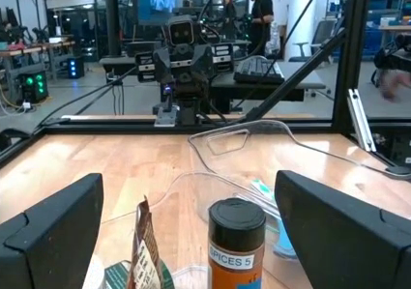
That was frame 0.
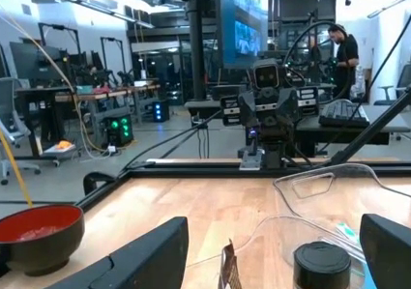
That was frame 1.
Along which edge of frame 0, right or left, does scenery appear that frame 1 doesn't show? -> right
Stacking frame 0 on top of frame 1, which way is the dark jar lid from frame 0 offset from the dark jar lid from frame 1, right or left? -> left
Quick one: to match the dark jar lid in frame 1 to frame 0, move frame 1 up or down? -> up
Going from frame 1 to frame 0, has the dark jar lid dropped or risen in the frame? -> risen
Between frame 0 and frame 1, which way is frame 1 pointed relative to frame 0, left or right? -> left
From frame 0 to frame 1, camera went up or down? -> up
